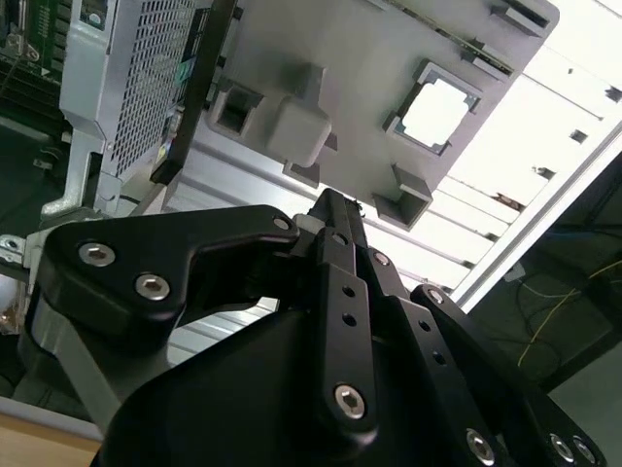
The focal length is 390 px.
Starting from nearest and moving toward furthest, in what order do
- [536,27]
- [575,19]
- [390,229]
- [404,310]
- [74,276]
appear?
[74,276] → [404,310] → [536,27] → [575,19] → [390,229]

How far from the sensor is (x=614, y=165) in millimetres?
1128

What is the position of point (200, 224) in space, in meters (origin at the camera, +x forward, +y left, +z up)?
(0.095, 0.027, 0.002)

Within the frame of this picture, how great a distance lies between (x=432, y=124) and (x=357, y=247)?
228 mm

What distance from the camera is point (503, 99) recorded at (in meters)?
0.325

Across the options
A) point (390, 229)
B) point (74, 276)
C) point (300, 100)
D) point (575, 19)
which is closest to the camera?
point (74, 276)

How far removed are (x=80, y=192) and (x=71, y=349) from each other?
171 millimetres

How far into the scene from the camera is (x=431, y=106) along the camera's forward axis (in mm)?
310

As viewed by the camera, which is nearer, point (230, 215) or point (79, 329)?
point (79, 329)

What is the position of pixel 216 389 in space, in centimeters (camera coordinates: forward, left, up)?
(6.2, 1.5, -2.6)

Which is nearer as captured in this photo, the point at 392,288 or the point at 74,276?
the point at 74,276

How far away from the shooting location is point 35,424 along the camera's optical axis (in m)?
0.884

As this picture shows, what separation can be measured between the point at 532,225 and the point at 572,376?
175.8cm

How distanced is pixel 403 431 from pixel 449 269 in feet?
1.242

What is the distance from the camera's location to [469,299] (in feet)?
1.454

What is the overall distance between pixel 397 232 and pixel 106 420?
0.360 meters

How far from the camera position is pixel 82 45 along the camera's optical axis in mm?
158

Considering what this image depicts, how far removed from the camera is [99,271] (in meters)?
0.068

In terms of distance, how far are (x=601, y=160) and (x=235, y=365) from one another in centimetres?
40.6

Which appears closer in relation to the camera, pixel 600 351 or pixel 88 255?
pixel 88 255

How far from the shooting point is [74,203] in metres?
0.216

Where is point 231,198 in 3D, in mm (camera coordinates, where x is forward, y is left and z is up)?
(387, 78, 33)

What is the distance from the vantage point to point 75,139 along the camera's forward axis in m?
0.196
